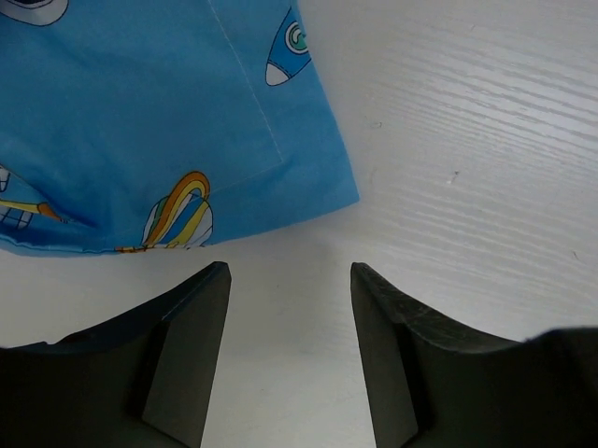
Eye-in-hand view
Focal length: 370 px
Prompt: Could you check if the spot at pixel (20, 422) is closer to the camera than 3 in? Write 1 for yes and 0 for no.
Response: 1

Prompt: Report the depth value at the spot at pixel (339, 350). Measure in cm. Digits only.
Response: 18.3

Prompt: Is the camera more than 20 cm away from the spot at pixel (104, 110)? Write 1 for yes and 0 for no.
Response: 0

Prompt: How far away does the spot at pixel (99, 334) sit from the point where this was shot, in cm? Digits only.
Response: 7.6

